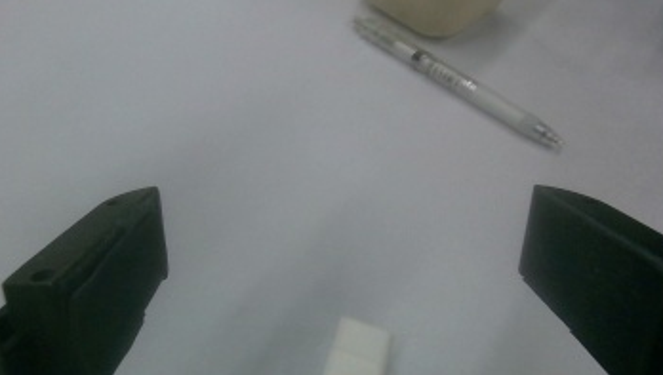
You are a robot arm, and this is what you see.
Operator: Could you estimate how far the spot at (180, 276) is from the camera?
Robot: 17.3 cm
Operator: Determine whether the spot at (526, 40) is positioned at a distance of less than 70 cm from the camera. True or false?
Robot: True
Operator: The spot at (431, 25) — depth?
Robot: 26.4 cm
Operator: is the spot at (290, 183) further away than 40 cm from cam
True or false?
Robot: False
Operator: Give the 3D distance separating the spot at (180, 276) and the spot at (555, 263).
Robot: 14.1 cm
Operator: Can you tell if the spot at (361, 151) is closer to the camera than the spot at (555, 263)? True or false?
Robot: False
